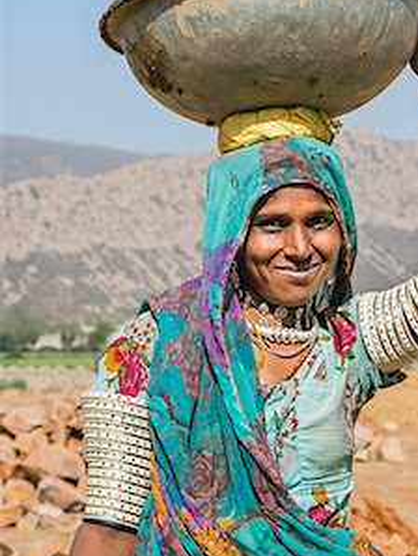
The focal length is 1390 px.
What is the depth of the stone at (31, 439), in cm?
1549.2
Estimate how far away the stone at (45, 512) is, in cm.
1317.2
